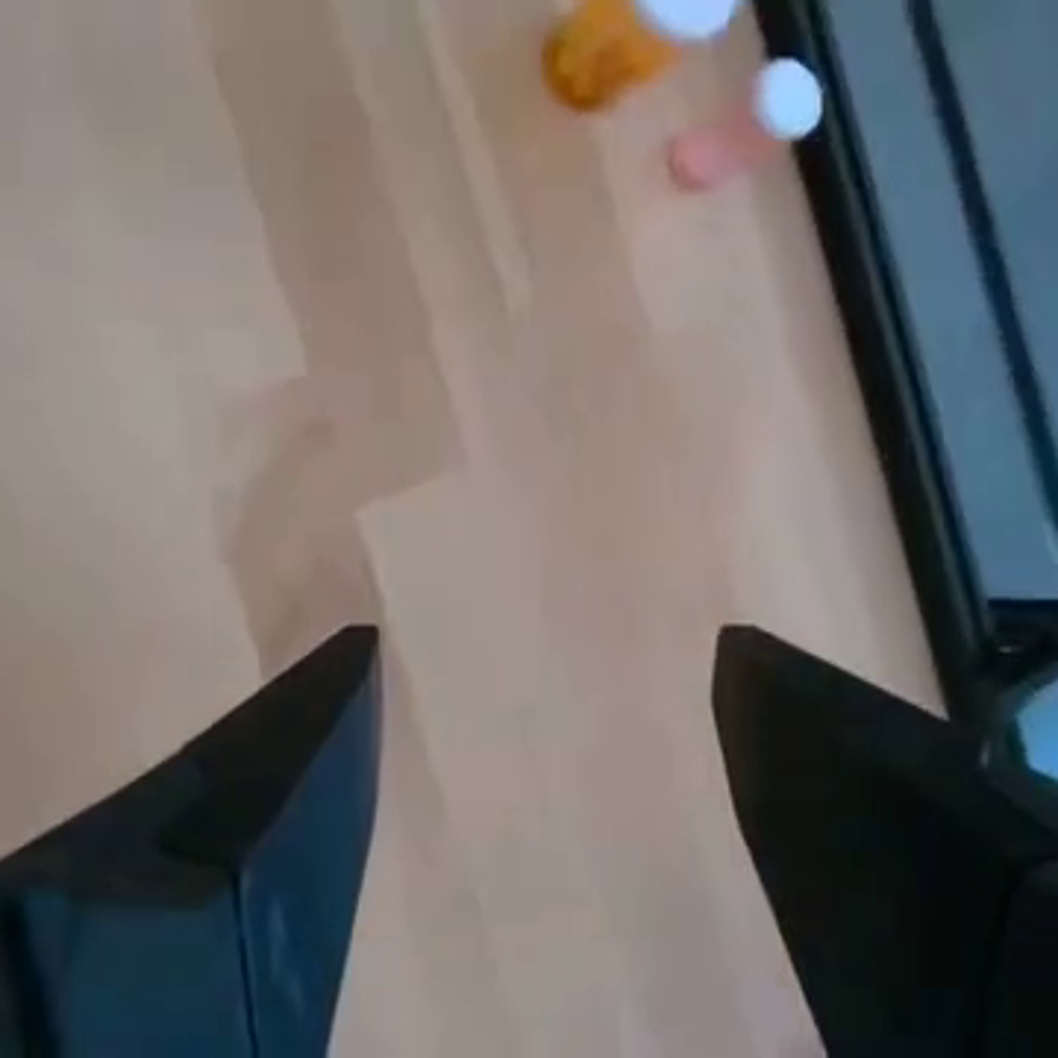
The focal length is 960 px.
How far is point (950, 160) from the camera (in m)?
1.634
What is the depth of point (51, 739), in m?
0.293
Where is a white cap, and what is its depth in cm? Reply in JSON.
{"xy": [789, 98], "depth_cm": 33.9}
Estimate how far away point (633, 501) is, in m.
0.378
